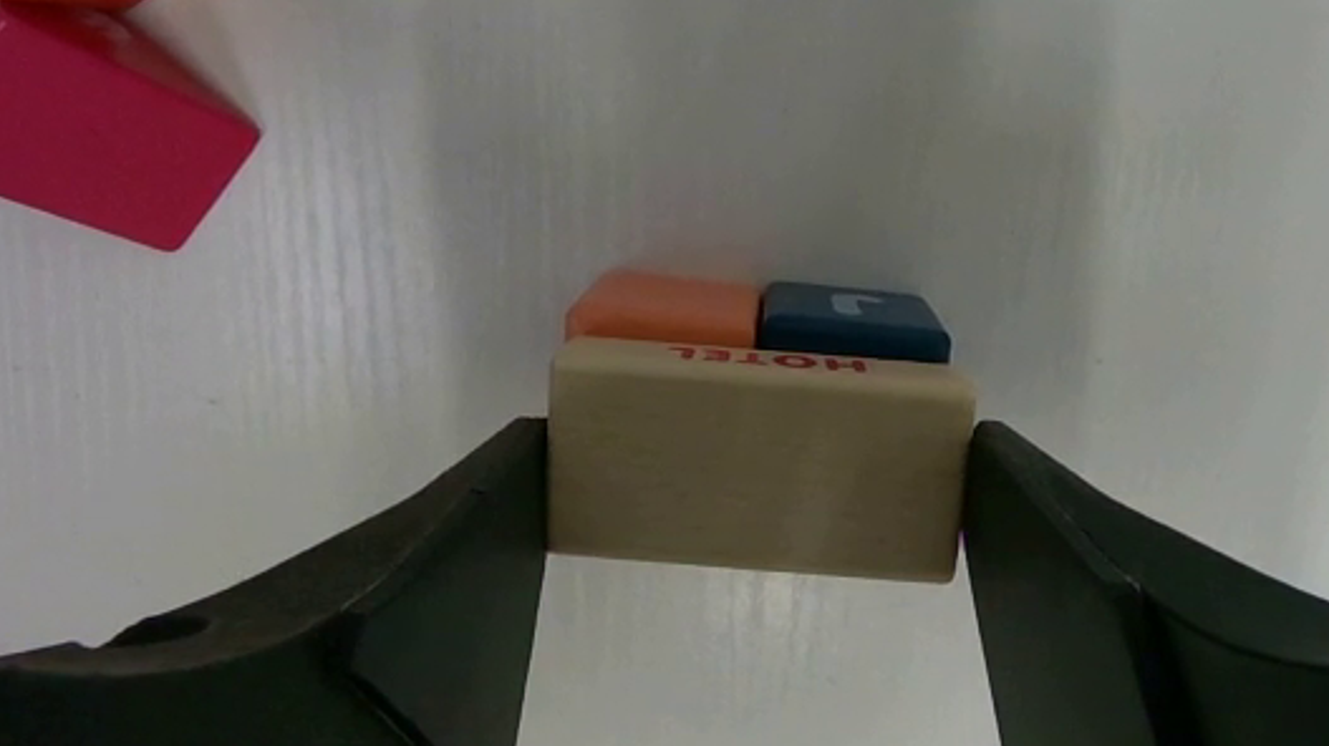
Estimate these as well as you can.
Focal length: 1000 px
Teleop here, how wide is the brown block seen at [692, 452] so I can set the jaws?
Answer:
3.1 centimetres.
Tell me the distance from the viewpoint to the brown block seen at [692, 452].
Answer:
13.9 centimetres.
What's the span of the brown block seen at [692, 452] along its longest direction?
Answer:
5.8 centimetres.
